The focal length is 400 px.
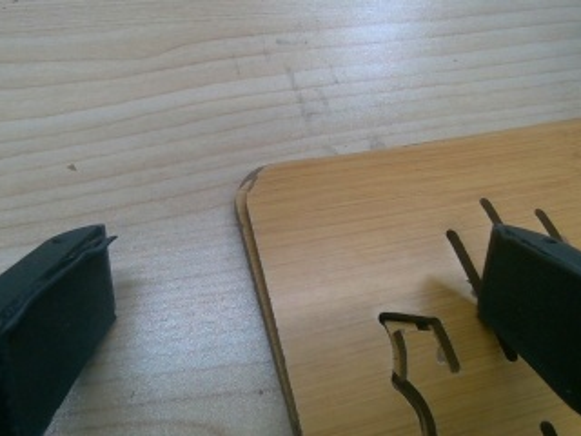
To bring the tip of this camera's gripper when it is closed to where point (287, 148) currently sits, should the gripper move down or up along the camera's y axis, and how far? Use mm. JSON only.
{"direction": "up", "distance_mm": 30}

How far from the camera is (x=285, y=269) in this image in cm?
9.9

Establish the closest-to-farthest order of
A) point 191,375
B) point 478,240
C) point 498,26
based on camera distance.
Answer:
point 191,375 → point 478,240 → point 498,26

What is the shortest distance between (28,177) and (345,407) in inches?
4.09

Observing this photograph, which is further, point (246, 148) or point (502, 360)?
point (246, 148)

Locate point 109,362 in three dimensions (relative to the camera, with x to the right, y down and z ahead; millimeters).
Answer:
(-43, 34, 89)

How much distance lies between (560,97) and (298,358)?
147mm

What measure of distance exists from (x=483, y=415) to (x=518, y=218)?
5.6cm

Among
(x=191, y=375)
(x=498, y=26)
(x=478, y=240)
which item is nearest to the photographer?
(x=191, y=375)

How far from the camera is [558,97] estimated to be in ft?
0.528

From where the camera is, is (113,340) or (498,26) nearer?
(113,340)

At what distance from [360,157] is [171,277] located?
6.5 cm

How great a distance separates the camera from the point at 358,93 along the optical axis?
0.473 feet

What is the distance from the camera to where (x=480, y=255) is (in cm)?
11.1

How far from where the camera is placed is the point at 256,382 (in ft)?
0.307

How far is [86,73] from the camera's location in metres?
0.128

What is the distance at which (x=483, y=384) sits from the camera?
0.094 meters

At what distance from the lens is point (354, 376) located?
0.292 feet

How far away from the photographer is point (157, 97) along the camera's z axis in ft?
0.420

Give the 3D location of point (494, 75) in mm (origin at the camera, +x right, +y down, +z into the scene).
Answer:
(80, -56, 162)

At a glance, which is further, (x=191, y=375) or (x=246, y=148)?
(x=246, y=148)

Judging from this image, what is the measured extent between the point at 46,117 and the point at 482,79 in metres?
0.158

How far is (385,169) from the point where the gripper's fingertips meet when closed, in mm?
36

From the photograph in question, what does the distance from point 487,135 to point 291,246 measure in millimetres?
80

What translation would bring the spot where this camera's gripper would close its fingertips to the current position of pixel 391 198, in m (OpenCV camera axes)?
(0.029, -0.013, 0.000)

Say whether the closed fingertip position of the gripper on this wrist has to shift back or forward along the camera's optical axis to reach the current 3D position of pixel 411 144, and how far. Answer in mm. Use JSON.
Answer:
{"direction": "forward", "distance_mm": 22}

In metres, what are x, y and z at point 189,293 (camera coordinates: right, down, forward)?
(-0.026, 0.019, 0.100)
